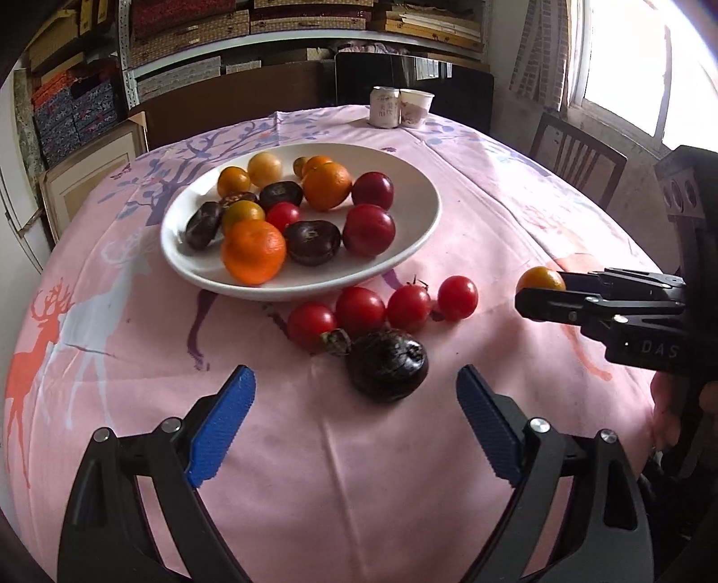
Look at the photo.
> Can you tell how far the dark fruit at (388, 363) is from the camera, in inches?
5.3 in.
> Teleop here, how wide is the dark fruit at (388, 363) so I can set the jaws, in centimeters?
4.2 cm.
